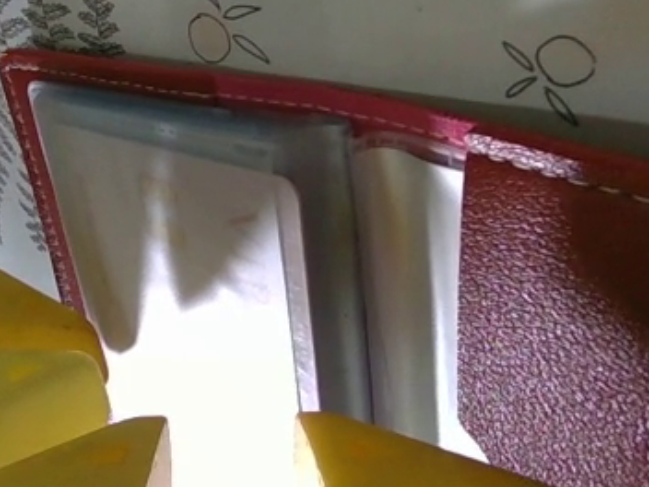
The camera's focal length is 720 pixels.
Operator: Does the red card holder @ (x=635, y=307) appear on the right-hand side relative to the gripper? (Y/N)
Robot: Y.
